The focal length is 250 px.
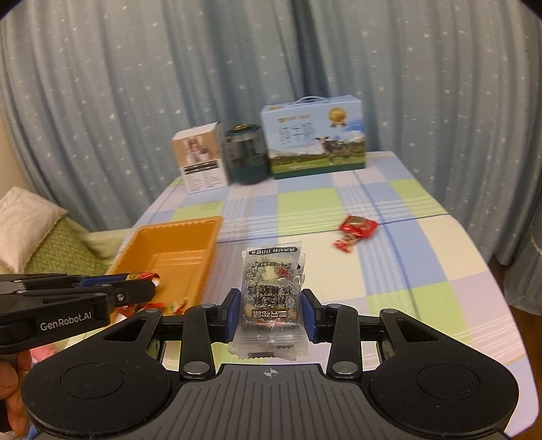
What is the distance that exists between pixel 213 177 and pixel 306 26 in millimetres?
581

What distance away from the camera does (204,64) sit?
2.329 ft

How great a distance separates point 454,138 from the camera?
2.650ft

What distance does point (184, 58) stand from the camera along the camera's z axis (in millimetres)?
694

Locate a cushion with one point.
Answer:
[26,216]

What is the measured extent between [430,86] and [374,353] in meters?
0.881

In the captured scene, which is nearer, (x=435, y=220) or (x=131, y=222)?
(x=435, y=220)

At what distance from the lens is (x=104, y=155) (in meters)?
0.959

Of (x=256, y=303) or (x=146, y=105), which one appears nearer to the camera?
(x=256, y=303)

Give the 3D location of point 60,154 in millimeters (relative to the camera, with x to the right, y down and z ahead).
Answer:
(-1092, -416, 930)

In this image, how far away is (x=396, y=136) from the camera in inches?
31.50

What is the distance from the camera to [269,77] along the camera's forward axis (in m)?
0.676

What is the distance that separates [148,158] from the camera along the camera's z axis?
948mm

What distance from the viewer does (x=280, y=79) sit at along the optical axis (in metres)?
0.679

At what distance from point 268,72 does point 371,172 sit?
43.8 cm

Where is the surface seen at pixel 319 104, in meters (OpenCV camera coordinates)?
(0.128, -0.339, 0.594)

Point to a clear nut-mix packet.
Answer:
(271, 294)

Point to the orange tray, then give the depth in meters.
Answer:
(176, 226), 0.509 meters

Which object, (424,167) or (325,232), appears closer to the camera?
(325,232)

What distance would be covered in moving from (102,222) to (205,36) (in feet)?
3.465
